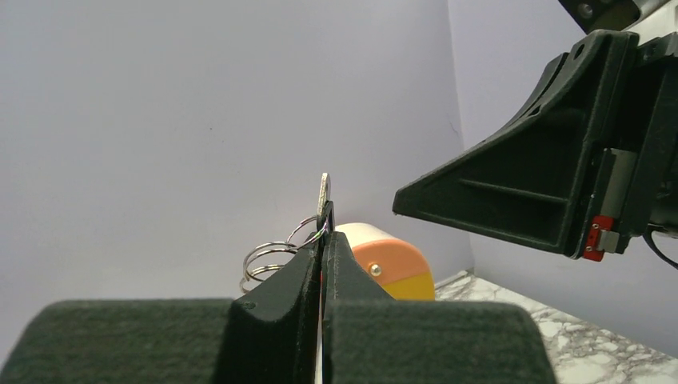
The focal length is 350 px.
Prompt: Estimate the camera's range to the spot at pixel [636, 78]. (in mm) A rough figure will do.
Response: The spot at pixel [636, 78] appears at a camera distance of 146 mm.

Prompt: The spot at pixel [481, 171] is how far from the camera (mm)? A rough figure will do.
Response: From the viewpoint of this photo, the spot at pixel [481, 171] is 172 mm away.

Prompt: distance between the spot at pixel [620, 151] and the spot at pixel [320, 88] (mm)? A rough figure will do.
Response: The straight-line distance between the spot at pixel [620, 151] and the spot at pixel [320, 88] is 631 mm.

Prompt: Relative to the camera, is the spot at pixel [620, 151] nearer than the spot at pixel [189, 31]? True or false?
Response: True.

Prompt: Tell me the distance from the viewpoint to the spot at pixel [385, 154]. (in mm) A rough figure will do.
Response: The photo places the spot at pixel [385, 154] at a depth of 818 mm.

